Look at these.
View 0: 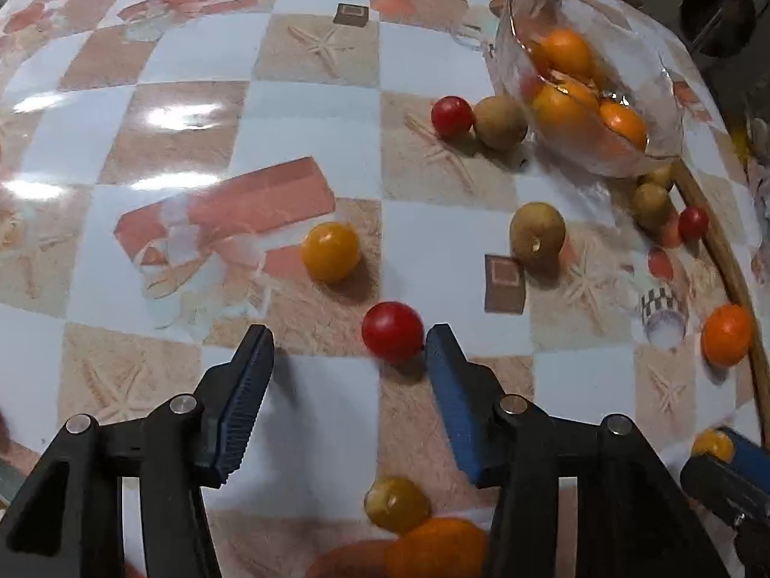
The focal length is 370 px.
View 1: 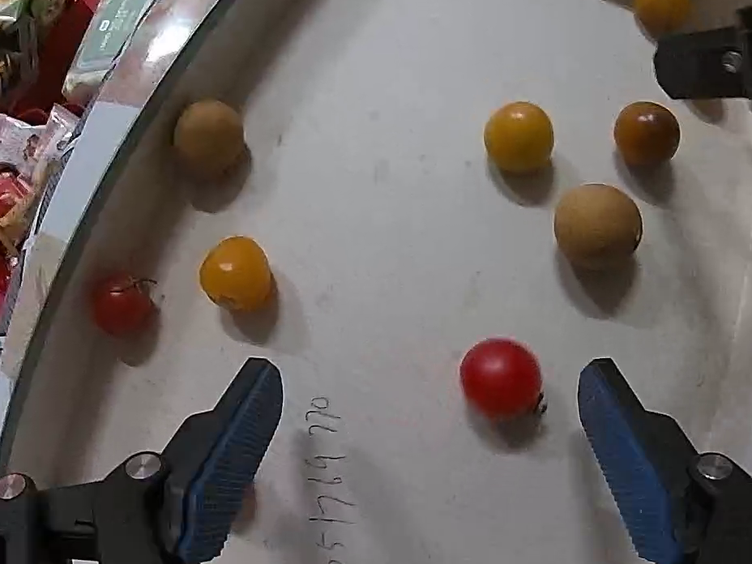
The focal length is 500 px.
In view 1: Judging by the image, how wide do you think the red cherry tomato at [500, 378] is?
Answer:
around 2cm
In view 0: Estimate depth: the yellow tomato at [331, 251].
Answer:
around 13cm
